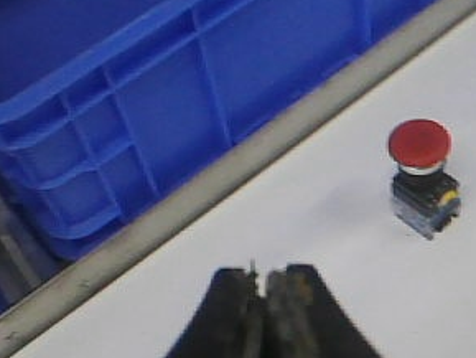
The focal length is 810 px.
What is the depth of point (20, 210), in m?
0.566
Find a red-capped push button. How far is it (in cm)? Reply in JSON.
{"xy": [419, 144], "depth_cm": 49.0}
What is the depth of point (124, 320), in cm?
54.0
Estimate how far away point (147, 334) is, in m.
0.530
